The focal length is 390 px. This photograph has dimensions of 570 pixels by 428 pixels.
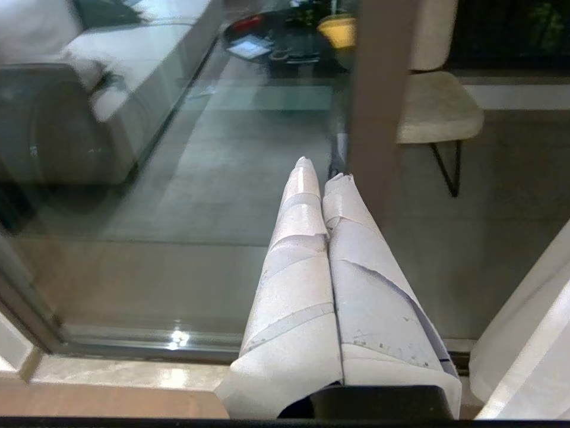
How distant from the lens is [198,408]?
3.500 feet

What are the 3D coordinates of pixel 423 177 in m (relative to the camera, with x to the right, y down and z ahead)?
(0.654, -0.170, 1.805)

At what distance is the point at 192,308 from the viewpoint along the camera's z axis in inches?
39.84

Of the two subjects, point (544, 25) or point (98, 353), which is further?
point (544, 25)

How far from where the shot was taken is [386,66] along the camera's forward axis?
0.525 m

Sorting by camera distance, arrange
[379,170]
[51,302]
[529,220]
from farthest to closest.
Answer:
[529,220]
[51,302]
[379,170]

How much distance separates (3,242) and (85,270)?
0.622 feet

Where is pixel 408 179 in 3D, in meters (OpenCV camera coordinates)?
(0.584, -0.161, 1.806)

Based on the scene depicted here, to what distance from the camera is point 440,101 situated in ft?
5.176

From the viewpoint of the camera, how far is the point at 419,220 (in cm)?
163.0

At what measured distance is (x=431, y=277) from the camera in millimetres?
1433

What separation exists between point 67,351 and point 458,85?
5.852ft

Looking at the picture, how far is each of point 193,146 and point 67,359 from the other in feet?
3.018

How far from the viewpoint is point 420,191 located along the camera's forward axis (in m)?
1.745

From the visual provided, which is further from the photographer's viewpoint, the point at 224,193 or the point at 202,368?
the point at 202,368

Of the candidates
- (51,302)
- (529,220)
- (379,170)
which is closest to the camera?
(379,170)

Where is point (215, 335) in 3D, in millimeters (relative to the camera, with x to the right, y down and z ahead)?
(-199, 353, 1111)

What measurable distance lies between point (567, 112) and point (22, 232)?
2.483 meters

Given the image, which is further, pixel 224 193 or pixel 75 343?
pixel 75 343

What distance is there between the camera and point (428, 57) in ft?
5.867

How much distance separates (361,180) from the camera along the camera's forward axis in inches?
25.94

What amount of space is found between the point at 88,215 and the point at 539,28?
7.191ft

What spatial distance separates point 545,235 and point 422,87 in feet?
2.616
